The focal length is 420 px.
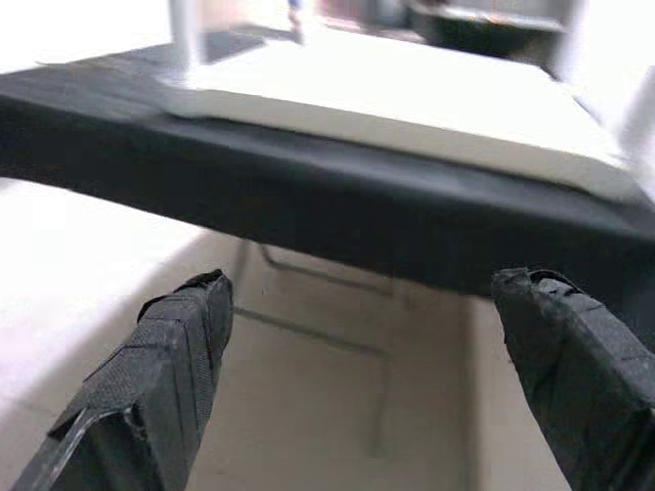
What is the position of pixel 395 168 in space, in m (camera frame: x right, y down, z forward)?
(0.068, -0.077, 0.427)

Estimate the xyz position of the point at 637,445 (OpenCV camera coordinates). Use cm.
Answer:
(4.5, 3.0, 6.2)

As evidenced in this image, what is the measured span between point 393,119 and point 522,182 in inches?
5.83

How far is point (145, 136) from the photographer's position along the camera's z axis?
45.4 cm

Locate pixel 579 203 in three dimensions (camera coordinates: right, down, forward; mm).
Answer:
(242, -39, 400)

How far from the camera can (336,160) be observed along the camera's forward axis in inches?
16.96

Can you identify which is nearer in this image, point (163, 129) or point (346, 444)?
point (163, 129)

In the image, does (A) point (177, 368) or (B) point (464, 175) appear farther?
(B) point (464, 175)

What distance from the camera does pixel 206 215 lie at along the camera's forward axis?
0.478 metres

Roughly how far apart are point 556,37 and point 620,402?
45.93 inches

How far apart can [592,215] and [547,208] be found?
0.132 feet

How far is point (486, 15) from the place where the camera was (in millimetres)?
1012

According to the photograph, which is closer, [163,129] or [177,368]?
[177,368]

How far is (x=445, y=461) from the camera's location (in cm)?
86.9

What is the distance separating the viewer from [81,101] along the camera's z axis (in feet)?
1.604

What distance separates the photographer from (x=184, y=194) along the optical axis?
0.473m

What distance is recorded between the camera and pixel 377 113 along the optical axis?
0.445m

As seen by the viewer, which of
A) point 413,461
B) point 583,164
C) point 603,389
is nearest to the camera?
point 603,389

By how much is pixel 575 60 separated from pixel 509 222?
2.183ft

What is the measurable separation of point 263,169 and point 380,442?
0.704 m

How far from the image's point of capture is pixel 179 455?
73 millimetres

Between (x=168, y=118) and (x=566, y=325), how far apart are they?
0.489 m

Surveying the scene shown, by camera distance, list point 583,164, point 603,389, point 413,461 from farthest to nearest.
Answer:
point 413,461 → point 583,164 → point 603,389
